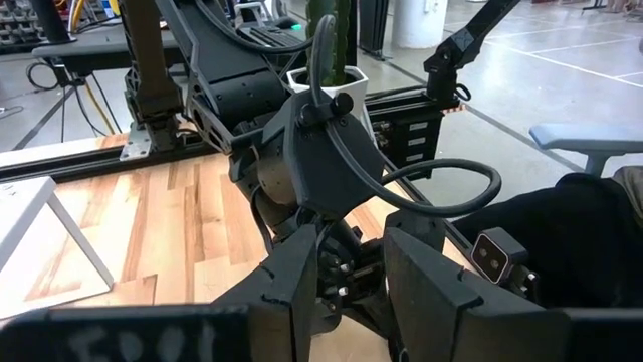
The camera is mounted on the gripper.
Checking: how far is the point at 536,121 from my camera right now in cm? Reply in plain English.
Looking through the camera, the point at 536,121 is about 248.3 centimetres away.

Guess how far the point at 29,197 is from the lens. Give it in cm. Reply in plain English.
The range from the camera to the point at 29,197 is 27.6 centimetres.

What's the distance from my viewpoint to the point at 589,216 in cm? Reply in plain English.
From the lens, the point at 589,216 is about 64.1 centimetres away.

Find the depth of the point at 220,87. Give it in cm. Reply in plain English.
The depth of the point at 220,87 is 24.9 centimetres.

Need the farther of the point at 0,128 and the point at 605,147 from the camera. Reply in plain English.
Comparing the point at 605,147 and the point at 0,128, the more distant object is the point at 0,128.

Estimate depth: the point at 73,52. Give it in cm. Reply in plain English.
From the viewpoint of this photo, the point at 73,52 is 81.6 centimetres away.

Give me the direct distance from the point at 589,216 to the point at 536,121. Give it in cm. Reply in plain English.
The distance from the point at 589,216 to the point at 536,121 is 221.5 centimetres.

